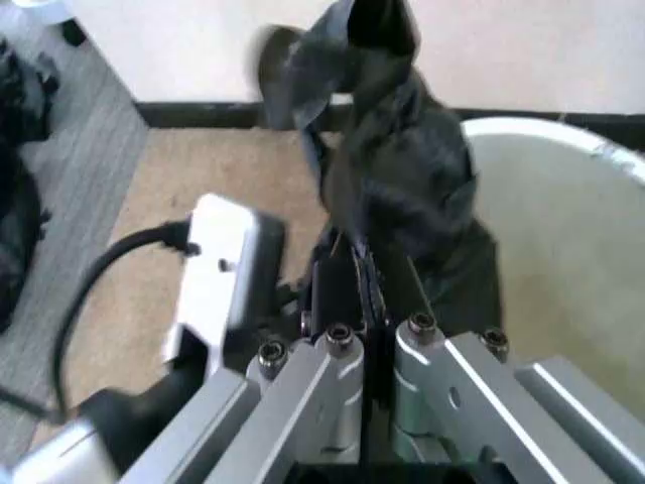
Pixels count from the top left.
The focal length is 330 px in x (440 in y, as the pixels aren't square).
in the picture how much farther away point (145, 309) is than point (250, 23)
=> About 9.1 cm.
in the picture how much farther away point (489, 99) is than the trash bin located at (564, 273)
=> About 22.9 cm.
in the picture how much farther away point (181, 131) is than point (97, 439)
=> About 59.4 cm.
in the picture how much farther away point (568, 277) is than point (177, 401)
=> About 11.6 cm.
